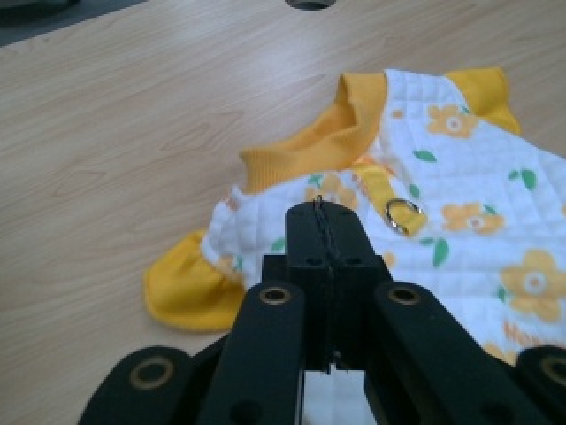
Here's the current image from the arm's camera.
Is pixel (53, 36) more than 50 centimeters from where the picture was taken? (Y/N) N
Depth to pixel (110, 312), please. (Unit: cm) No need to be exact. roughly 18 centimeters
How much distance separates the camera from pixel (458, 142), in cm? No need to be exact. roughly 22 centimeters
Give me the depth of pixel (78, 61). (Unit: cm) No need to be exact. roughly 30 centimeters
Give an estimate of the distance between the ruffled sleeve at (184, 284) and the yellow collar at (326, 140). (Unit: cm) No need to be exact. roughly 11 centimeters
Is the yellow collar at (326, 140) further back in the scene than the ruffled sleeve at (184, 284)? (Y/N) Y
